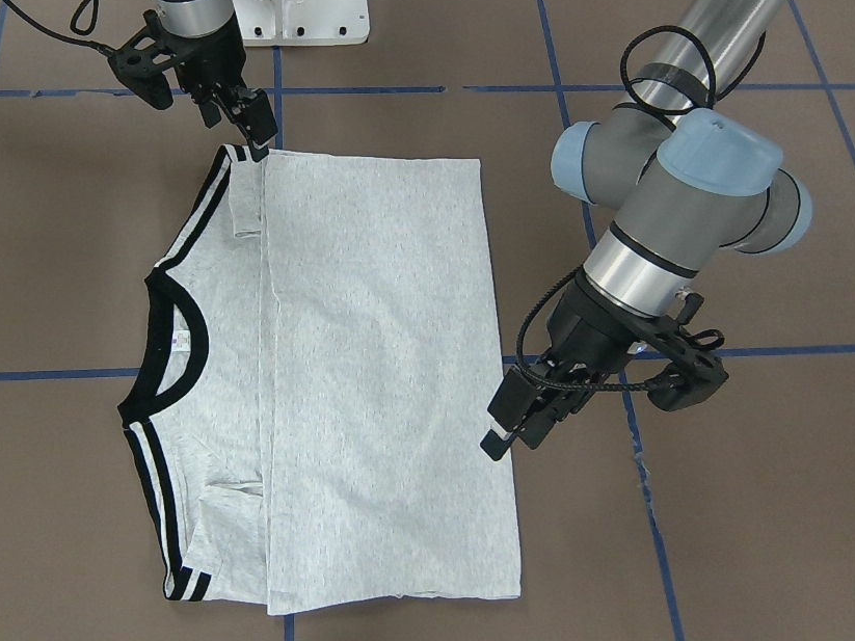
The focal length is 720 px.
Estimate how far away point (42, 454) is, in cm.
78.2
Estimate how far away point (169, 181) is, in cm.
93.1
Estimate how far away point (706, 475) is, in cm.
80.4
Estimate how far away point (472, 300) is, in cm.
86.4
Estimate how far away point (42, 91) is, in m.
0.978
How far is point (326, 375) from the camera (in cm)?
82.4
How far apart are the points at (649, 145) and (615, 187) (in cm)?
4.7
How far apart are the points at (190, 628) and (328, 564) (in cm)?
15.1
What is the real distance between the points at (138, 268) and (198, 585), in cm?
37.4
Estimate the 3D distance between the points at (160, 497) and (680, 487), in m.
0.570
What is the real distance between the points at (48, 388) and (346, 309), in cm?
35.3
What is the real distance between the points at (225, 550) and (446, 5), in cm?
81.9
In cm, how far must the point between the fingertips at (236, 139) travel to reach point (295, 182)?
9.7
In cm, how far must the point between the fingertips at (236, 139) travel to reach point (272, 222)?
11.1
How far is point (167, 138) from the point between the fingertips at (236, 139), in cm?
14.0
